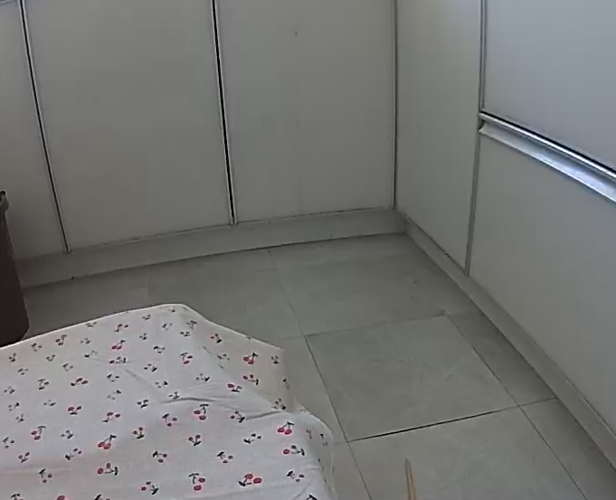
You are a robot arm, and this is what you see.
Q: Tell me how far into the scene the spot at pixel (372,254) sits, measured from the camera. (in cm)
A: I'd say 136.2 centimeters.
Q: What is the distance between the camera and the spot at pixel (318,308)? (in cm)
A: The depth is 113.5 centimeters.
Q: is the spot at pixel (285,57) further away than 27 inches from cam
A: Yes
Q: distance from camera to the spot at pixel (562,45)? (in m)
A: Approximately 0.680 meters.
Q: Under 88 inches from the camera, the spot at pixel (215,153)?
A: Yes
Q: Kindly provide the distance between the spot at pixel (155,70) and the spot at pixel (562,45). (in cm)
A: The distance is about 80.7 centimeters.
